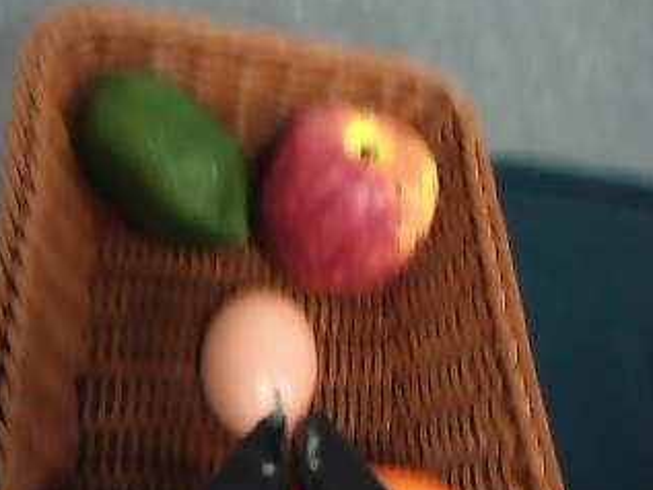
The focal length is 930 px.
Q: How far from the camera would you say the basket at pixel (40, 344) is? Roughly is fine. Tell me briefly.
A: That's 31 cm.
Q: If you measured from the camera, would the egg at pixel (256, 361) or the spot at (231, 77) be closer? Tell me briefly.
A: The egg at pixel (256, 361), by the look of it.
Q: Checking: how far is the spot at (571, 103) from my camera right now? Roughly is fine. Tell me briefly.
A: I'd estimate 55 cm.
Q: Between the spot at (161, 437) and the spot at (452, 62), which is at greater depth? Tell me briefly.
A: The spot at (452, 62) is the farther one.
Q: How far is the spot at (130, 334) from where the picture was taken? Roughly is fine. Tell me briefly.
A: Maybe 37 cm.
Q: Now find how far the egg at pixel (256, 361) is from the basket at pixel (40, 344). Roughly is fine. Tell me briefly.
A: Roughly 8 cm in a straight line.
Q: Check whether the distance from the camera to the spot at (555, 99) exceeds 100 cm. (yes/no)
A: No
